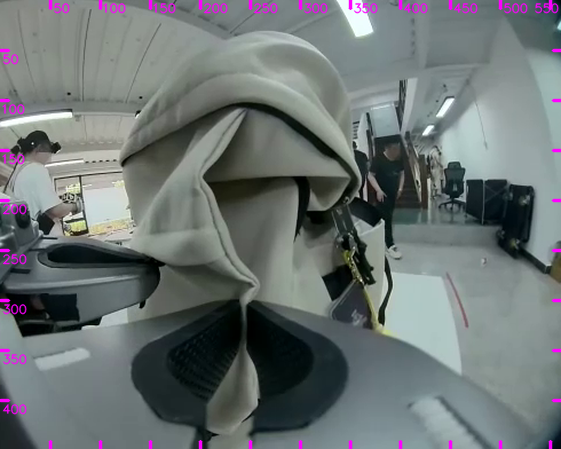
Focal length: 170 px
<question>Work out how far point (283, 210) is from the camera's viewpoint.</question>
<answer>0.123 m</answer>
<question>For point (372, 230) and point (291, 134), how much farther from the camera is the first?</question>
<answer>0.095 m</answer>
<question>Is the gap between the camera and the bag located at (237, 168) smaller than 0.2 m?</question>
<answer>Yes</answer>
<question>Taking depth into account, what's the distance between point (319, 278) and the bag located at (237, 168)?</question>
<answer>0.122 m</answer>
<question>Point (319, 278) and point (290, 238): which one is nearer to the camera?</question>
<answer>Point (290, 238)</answer>
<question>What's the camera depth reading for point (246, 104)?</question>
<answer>0.089 m</answer>
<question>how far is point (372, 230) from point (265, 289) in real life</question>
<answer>0.140 m</answer>
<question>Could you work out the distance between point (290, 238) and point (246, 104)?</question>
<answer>0.093 m</answer>
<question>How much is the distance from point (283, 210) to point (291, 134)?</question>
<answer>0.051 m</answer>
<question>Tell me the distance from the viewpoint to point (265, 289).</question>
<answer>0.122 m</answer>
